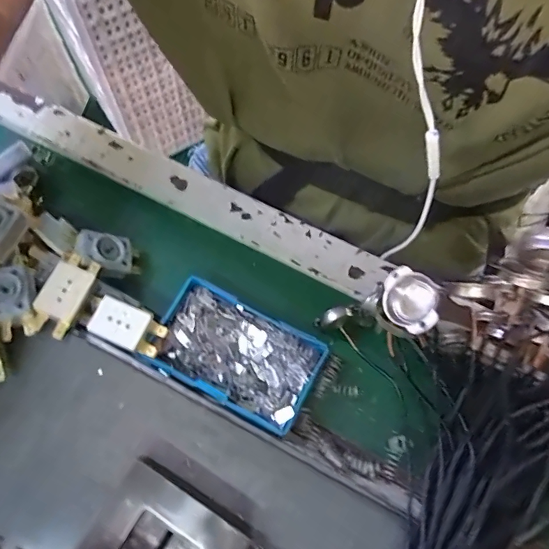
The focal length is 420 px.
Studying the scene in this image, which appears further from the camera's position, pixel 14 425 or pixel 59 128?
pixel 59 128

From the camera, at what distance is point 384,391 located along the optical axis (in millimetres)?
307

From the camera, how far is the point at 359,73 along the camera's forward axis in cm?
26.4

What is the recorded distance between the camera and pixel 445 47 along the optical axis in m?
0.218

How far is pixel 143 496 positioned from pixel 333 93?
26.9 cm

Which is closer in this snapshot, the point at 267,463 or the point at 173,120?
the point at 267,463

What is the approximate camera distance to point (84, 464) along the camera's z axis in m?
0.252

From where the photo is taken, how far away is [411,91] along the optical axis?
0.254 m

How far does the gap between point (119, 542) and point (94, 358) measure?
116 mm

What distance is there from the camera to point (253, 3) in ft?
0.804

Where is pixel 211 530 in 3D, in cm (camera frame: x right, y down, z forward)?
(-3.5, 14.2, 21.7)

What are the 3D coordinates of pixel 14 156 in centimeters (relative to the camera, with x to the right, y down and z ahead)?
(-20.8, -9.3, 33.9)

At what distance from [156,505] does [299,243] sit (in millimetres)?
217

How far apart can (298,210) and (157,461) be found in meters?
0.228

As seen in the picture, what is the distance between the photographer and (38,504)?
242 mm

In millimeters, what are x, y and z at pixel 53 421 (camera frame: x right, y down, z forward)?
(-146, 97, 261)

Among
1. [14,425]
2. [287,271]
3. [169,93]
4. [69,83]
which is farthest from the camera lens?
[69,83]

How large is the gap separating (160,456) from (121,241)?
0.162 meters

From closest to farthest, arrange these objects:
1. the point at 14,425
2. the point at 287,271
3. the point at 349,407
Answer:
the point at 14,425
the point at 349,407
the point at 287,271

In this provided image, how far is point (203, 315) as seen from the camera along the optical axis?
0.307 metres

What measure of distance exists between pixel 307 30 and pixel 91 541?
30.8cm

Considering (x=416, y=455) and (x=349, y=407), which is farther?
(x=349, y=407)

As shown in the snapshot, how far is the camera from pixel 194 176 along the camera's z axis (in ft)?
1.212
